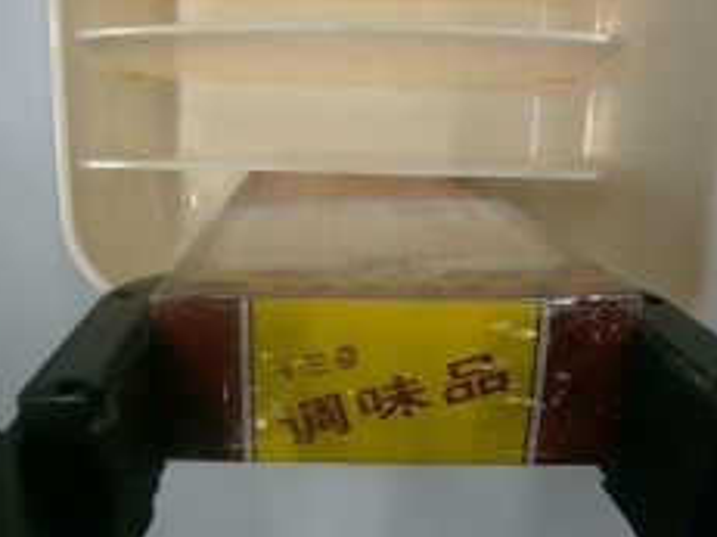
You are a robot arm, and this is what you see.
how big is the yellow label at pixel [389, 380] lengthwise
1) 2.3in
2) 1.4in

2

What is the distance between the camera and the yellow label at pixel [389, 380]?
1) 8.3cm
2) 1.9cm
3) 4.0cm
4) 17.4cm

1

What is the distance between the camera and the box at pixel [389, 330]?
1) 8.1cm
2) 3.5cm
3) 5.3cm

1

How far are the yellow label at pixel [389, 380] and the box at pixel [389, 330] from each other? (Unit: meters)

0.006m

